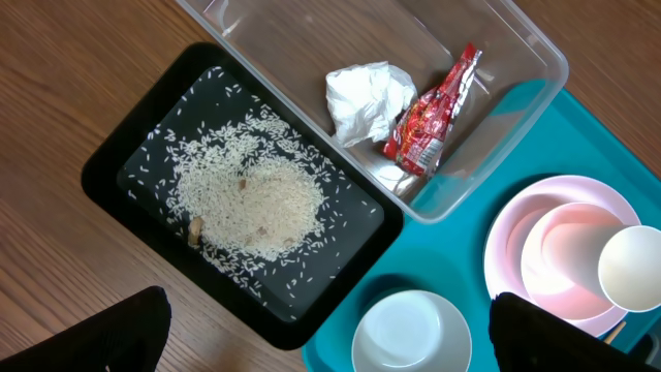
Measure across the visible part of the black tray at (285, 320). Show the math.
Physical span ≈ 27.6 cm
Opposite edges: (136, 106), (349, 290)
Span in pixels = √((349 − 136)² + (290 − 106)²) = 281 px
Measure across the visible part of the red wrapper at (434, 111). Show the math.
Physical span ≈ 13.5 cm
Opposite edges: (403, 168), (472, 46)
Span in pixels = √((472 − 403)² + (168 − 46)²) = 140 px
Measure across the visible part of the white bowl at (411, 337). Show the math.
Physical span ≈ 11.7 cm
Opposite edges: (356, 331), (469, 331)
Span in pixels = 469 − 356 = 113 px
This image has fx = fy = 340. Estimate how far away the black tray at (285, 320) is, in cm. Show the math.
Depth = focal length × physical span ÷ span in pixels = 340 × 27.6 ÷ 281 = 33.4 cm
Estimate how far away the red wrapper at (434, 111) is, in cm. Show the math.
Depth = focal length × physical span ÷ span in pixels = 340 × 13.5 ÷ 140 = 32.8 cm
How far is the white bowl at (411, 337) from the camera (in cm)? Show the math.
Depth = focal length × physical span ÷ span in pixels = 340 × 11.7 ÷ 113 = 35.2 cm
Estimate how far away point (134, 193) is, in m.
0.350
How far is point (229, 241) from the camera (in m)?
0.358
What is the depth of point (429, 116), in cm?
33.8
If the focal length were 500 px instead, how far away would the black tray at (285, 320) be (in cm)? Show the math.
Depth = focal length × physical span ÷ span in pixels = 500 × 27.6 ÷ 281 = 49.1 cm
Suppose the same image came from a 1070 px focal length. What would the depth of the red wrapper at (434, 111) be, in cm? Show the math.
Depth = focal length × physical span ÷ span in pixels = 1070 × 13.5 ÷ 140 = 103.2 cm
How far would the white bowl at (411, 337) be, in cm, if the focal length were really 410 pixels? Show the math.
Depth = focal length × physical span ÷ span in pixels = 410 × 11.7 ÷ 113 = 42.5 cm
